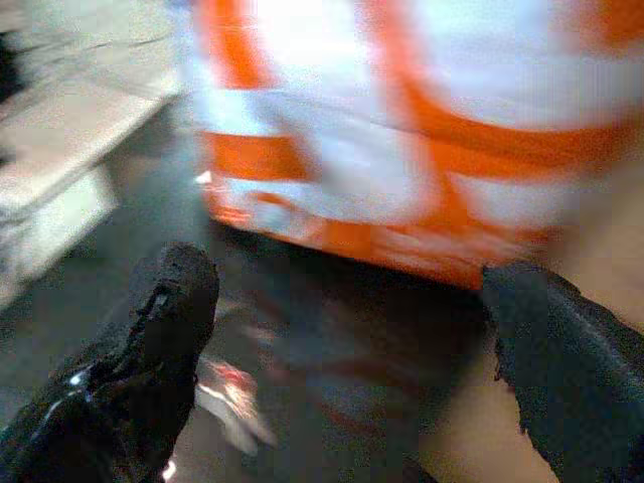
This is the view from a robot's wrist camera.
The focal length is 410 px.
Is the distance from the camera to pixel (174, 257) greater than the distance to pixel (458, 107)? No.
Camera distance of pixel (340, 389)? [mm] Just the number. 290
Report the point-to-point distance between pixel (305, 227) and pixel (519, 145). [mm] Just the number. 165
